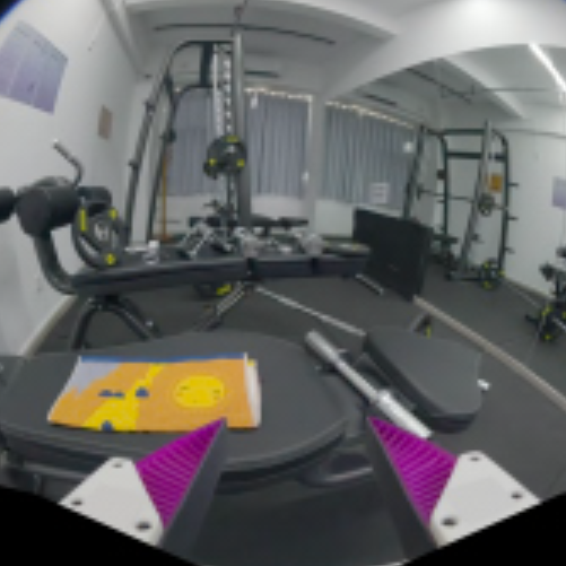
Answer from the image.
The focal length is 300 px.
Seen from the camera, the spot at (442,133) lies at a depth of 426 centimetres.
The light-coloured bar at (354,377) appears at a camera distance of 60 centimetres.
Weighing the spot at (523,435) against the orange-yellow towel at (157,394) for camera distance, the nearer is the orange-yellow towel at (157,394).
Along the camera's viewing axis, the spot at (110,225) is 94 centimetres out.
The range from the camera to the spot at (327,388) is 52 centimetres.
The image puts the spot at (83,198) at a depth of 84 centimetres.
